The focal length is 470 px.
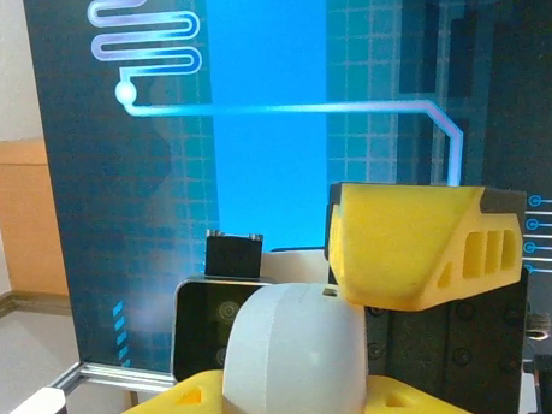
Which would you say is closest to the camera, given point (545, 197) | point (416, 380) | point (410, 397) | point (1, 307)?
point (410, 397)

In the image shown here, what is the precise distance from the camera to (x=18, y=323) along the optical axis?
218.8cm

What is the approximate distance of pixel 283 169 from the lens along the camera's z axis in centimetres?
78.1

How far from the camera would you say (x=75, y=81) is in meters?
0.841

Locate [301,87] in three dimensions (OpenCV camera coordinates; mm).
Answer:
(40, -186, 744)

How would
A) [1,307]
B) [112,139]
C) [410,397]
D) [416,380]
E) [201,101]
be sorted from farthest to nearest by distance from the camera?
1. [1,307]
2. [112,139]
3. [201,101]
4. [416,380]
5. [410,397]

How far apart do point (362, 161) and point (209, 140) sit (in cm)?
25.7

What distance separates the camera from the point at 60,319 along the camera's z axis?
220.1cm

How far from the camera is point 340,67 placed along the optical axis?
28.46 inches

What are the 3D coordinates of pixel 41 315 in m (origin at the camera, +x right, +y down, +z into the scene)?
(-1.101, 0.513, 2.218)

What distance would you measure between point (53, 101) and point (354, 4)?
21.60 inches

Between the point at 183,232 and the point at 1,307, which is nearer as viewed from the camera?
the point at 183,232

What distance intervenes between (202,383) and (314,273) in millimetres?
110

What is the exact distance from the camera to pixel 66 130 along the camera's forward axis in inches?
34.20

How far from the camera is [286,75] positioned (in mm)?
746

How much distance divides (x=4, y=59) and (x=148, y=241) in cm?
167.1

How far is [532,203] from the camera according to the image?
27.28 inches

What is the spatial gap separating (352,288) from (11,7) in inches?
97.35

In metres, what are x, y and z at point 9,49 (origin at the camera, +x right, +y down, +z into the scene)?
(-1.160, -0.681, 2.106)

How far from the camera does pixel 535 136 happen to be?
0.673 metres

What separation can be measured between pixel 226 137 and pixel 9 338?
1893mm

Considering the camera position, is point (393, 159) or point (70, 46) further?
point (70, 46)

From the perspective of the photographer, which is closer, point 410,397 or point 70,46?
point 410,397
